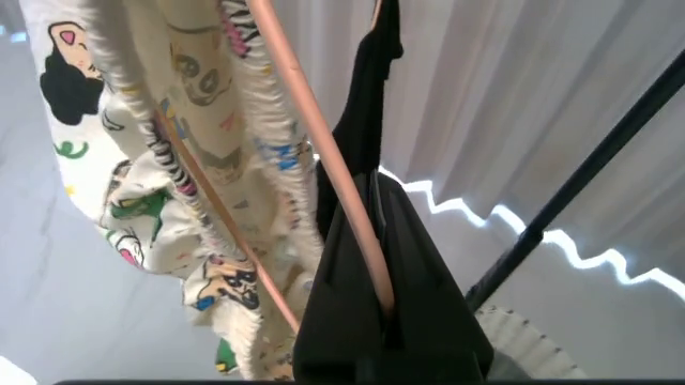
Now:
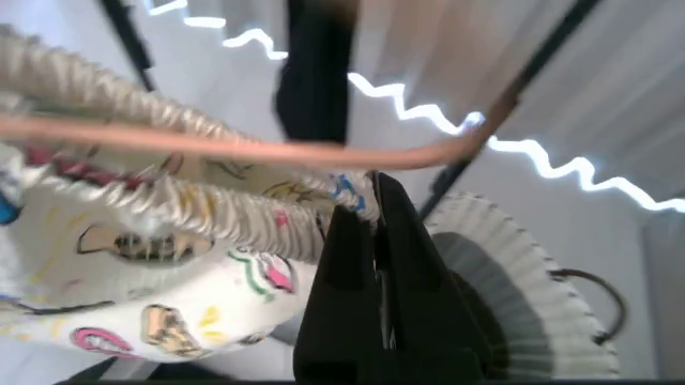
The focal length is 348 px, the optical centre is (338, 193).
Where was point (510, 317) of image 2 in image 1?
out of view
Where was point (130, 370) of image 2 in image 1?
out of view
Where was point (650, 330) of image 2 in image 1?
out of view
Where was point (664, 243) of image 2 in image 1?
out of view
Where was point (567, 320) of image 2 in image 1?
out of view
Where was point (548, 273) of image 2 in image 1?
out of view
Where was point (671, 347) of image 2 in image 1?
out of view
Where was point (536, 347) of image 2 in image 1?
out of view
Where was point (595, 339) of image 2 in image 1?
out of view
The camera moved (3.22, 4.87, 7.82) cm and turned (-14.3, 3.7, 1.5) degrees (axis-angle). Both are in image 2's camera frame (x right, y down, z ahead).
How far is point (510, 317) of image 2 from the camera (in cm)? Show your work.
Same point in image 1: out of view, so can't triangulate
Depth ≈ 84.5 cm
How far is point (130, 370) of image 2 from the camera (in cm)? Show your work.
Same point in image 1: out of view, so can't triangulate
Depth ≈ 68.7 cm
